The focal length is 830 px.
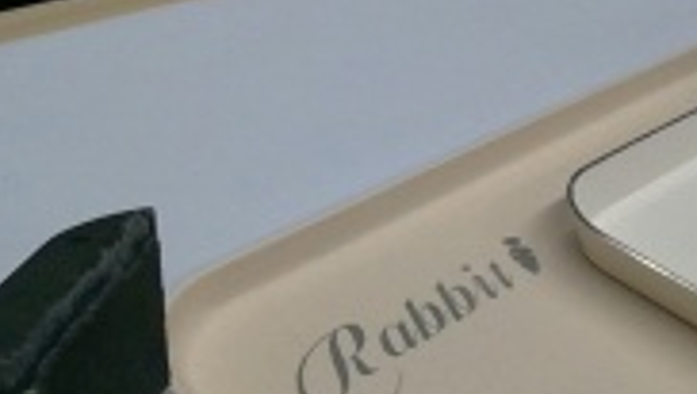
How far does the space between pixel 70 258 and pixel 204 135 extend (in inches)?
10.96

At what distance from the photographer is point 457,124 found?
0.368m

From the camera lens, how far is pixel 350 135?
1.176 feet

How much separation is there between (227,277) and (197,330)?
0.81 inches

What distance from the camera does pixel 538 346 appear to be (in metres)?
0.247

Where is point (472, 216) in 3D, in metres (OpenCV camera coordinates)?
(0.046, 0.007, 0.301)

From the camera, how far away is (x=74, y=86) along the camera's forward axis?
39.1cm

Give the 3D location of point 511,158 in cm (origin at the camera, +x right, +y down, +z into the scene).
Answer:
(6.6, -1.5, 33.2)

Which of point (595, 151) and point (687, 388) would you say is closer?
point (687, 388)

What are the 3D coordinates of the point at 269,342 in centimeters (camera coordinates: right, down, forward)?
(-2.3, 4.3, 24.8)

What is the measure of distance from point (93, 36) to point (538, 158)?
0.240 m

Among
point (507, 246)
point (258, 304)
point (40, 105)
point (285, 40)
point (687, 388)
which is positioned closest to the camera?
point (687, 388)

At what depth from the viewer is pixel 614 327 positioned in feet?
0.831

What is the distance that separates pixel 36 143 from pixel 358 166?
0.133 meters

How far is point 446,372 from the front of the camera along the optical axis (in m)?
0.238

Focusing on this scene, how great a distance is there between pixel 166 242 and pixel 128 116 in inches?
3.79

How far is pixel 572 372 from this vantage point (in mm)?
238

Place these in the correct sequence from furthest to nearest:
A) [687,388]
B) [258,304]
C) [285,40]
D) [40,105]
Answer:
[285,40] > [40,105] > [258,304] > [687,388]

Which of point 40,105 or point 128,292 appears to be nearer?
point 128,292

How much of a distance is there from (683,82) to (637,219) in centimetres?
12.8

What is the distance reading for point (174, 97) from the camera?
384mm

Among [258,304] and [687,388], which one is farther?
[258,304]

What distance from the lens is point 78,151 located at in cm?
34.5
